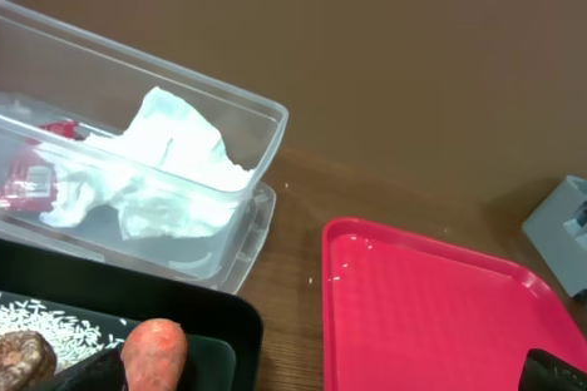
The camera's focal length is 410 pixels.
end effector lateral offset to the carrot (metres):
left 0.101
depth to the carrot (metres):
0.239
